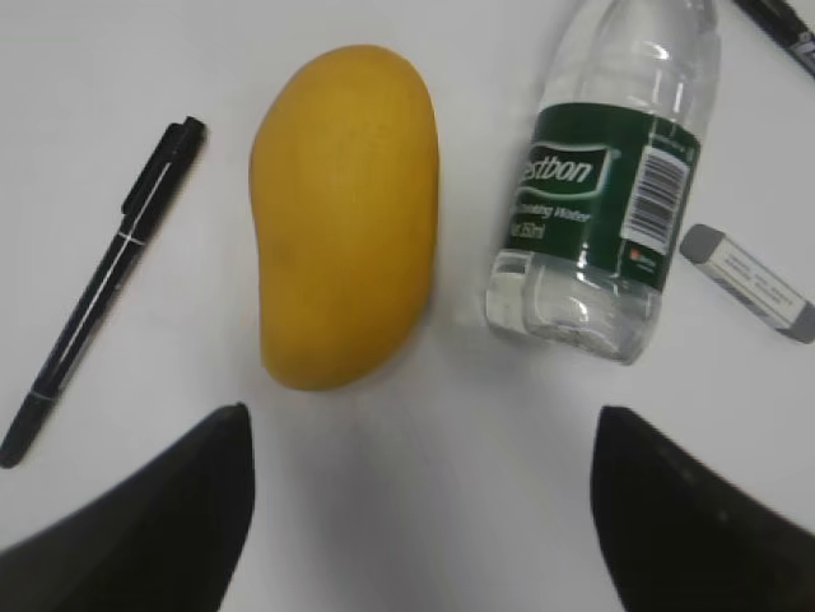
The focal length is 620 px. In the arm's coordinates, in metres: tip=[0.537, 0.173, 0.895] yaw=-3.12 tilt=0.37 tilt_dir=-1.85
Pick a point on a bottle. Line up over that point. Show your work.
Bottle: at (578, 274)
Going straight down, the gripper lands at: (379, 368)
Error right in the picture ≈ 0.061 m
Error up in the picture ≈ 0.038 m
Picture right, in the arm's axes = (cos(yaw), sin(yaw)) = (cos(-3.12), sin(-3.12)) = (-1.000, -0.022)
Picture up, in the arm's axes = (-sin(yaw), cos(yaw)) = (0.022, -1.000)
Move = error right · picture right + error up · picture up = 0.061 · (-1.000, -0.022) + 0.038 · (0.022, -1.000) = (-0.060, -0.039) m
Target = tip + move = (0.537, 0.173) + (-0.060, -0.039) = (0.477, 0.134) m
Length of the move = √((-0.060)² + (-0.039)²) = 0.072 m
Already lined up (within 0.02 m)? 0.072 ≥ 0.02, so no
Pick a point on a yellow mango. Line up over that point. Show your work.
Yellow mango: at (344, 172)
Going straight down, the gripper lands at: (379, 368)
Error right in the picture ≈ -0.015 m
Error up in the picture ≈ 0.067 m
Picture right, in the arm's axes = (cos(yaw), sin(yaw)) = (cos(-3.12), sin(-3.12)) = (-1.000, -0.022)
Picture up, in the arm's axes = (-sin(yaw), cos(yaw)) = (0.022, -1.000)
Move = error right · picture right + error up · picture up = -0.015 · (-1.000, -0.022) + 0.067 · (0.022, -1.000) = (0.016, -0.067) m
Target = tip + move = (0.537, 0.173) + (0.016, -0.067) = (0.553, 0.106) m
Length of the move = √(0.016² + (-0.067)²) = 0.069 m
Already lined up (within 0.02 m)? 0.069 ≥ 0.02, so no
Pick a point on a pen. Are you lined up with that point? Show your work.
Pen: at (145, 204)
Going straight down, the gripper lands at: (379, 368)
Error right in the picture ≈ -0.086 m
Error up in the picture ≈ 0.062 m
Picture right, in the arm's axes = (cos(yaw), sin(yaw)) = (cos(-3.12), sin(-3.12)) = (-1.000, -0.022)
Picture up, in the arm's axes = (-sin(yaw), cos(yaw)) = (0.022, -1.000)
Move = error right · picture right + error up · picture up = -0.086 · (-1.000, -0.022) + 0.062 · (0.022, -1.000) = (0.087, -0.060) m
Target = tip + move = (0.537, 0.173) + (0.087, -0.060) = (0.624, 0.113) m
Length of the move = √(0.087² + (-0.060)²) = 0.106 m
Lined up (within 0.02 m)? 0.106 ≥ 0.02, so no
